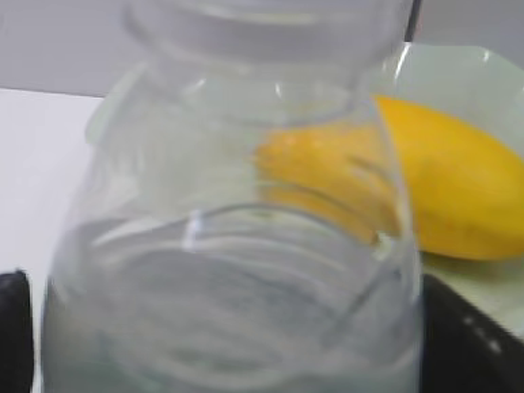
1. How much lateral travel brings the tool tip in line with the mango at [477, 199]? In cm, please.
Right 10.0 cm
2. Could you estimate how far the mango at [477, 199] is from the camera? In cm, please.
Approx. 24.6 cm
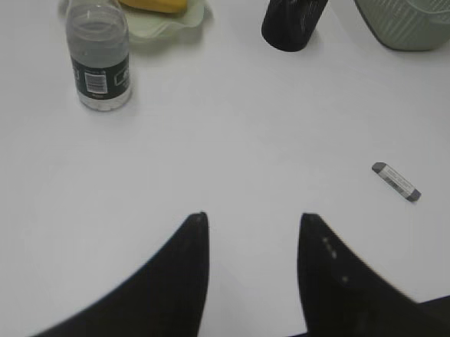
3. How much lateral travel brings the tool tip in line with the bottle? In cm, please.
Left 14.4 cm
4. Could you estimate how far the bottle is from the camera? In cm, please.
Approx. 35.9 cm
